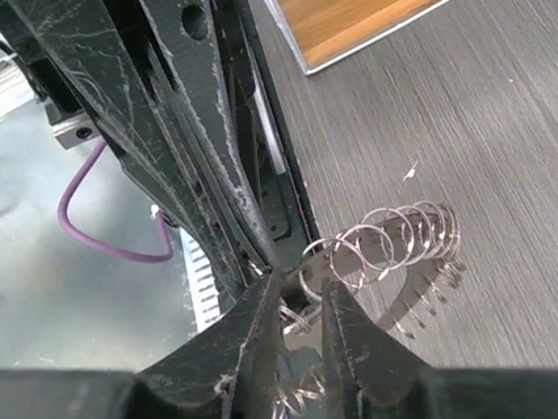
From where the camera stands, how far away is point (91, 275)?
570 mm

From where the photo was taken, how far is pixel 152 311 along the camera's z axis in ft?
1.715

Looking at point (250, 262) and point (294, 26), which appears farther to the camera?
point (294, 26)

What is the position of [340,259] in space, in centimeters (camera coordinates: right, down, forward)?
(2.1, 1.7, 17.4)

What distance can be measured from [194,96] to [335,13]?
1.509 feet

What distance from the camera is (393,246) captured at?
17.7 cm

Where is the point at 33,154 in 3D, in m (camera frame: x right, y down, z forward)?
(-0.318, -0.071, 0.685)

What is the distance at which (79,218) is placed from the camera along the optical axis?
61.1cm

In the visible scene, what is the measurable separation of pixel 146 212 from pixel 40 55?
0.427 meters

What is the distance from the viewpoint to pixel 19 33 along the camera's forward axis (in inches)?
5.98

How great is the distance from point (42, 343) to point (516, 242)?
19.17 inches

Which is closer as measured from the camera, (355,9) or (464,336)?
(464,336)

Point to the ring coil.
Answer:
(391, 239)

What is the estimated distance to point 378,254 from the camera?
0.178 m

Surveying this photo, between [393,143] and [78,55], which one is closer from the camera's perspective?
[78,55]

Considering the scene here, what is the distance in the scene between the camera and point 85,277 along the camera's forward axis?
572 millimetres

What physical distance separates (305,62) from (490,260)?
28.5 centimetres

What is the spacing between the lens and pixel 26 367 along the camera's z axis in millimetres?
555
